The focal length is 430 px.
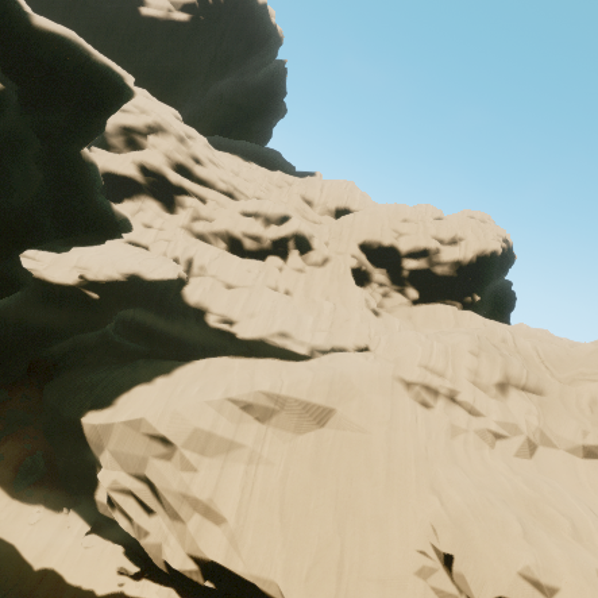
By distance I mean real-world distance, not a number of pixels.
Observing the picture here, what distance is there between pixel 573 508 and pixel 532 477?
6.44ft

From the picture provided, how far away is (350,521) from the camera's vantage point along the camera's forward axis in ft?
53.8

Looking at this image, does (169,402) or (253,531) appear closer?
(253,531)

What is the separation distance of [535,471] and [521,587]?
23.4 feet

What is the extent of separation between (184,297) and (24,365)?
35.0ft

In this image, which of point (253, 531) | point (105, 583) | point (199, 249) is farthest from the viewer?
point (199, 249)

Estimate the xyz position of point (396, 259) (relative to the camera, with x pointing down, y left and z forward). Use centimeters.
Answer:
(-314, -810, 3614)

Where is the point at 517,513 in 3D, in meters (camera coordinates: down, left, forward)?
(7.79, -7.92, 14.98)

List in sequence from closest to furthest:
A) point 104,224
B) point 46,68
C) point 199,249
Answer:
point 46,68
point 104,224
point 199,249

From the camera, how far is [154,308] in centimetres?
2817

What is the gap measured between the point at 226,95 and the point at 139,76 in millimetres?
21729

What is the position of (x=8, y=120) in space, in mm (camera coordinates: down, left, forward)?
(-3911, 6432, 10008)

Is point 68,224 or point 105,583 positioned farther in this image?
point 105,583

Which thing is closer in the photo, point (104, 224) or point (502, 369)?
point (104, 224)

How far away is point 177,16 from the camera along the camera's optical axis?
5009 centimetres

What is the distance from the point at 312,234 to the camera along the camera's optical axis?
3412 centimetres

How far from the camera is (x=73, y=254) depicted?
23.9 meters

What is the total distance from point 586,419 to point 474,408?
5.06m

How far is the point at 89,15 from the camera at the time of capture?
47362mm

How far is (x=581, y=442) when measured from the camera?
18.7 m

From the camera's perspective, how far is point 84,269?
23.5 metres

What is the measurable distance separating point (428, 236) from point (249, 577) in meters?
29.8

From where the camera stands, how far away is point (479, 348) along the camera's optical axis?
22.4m
